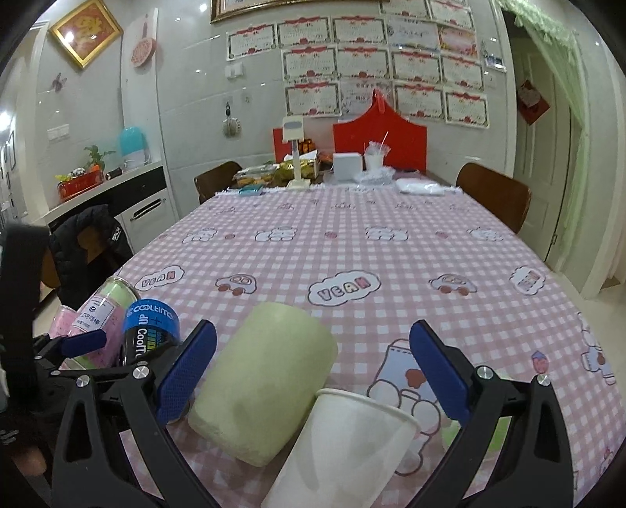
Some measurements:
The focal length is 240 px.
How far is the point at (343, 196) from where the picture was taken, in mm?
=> 644
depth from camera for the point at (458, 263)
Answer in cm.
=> 32.9
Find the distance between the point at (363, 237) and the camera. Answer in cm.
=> 42.7
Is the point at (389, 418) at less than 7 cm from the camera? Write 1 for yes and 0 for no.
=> 0
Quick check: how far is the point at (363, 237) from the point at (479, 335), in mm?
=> 266
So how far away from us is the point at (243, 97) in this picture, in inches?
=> 41.7
